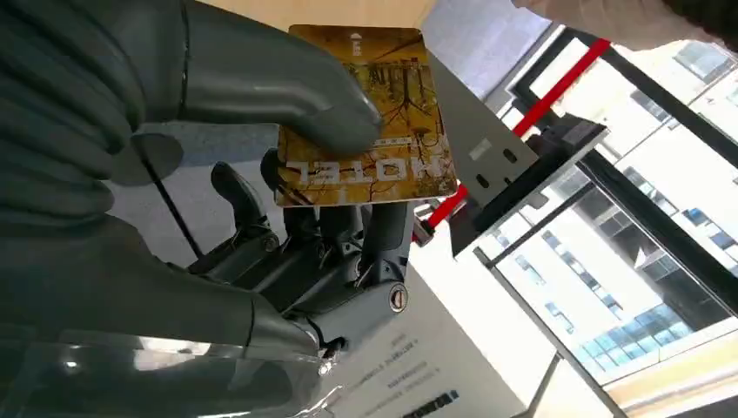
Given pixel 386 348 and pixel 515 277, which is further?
pixel 515 277

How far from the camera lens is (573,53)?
8.353 feet

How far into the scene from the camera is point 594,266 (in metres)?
3.182

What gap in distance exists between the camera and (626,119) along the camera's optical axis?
289.9 centimetres

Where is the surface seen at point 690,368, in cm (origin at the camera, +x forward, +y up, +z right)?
(290.4, -122.3, 249.9)

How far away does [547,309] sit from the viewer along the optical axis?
340.1 centimetres

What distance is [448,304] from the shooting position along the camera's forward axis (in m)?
2.176

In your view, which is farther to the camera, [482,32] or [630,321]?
[630,321]

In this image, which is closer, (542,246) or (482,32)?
(482,32)

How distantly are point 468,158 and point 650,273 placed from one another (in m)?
2.824

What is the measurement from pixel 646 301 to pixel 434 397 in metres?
2.061

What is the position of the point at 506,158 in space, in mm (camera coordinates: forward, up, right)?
(1033, 148, 375)

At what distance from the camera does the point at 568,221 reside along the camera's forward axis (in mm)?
3259

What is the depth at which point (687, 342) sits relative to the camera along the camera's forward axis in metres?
2.923

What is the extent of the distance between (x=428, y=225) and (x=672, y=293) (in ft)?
9.315

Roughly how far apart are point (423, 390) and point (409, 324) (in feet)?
1.358

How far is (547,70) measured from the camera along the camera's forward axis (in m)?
2.666
